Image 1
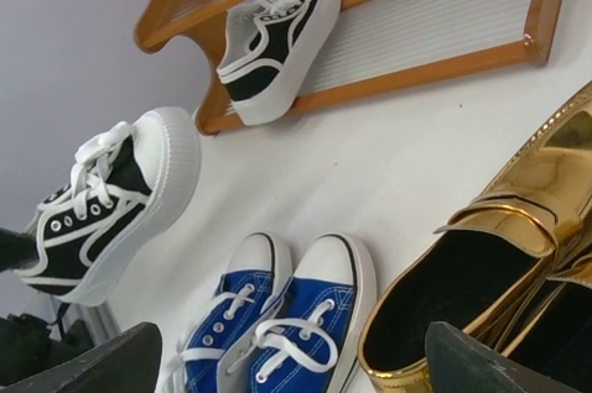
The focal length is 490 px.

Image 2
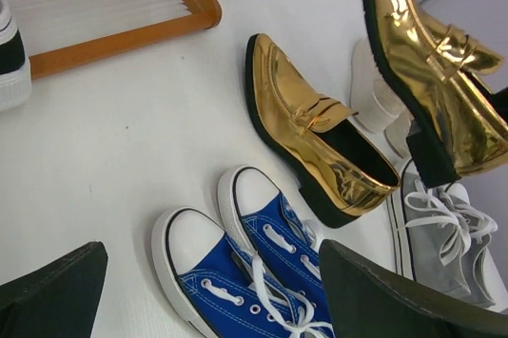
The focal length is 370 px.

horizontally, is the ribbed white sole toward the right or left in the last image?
left

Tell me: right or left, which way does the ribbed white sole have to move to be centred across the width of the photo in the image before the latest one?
right

